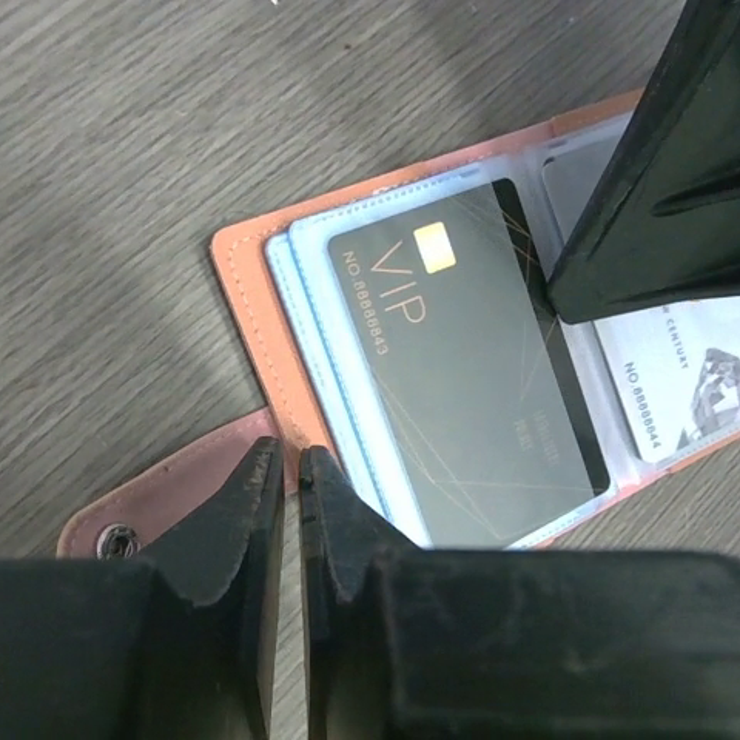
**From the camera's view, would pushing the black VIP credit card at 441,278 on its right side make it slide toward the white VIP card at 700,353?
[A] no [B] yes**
[A]

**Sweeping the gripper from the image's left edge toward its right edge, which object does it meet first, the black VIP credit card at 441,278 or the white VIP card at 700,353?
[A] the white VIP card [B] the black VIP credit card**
[B]

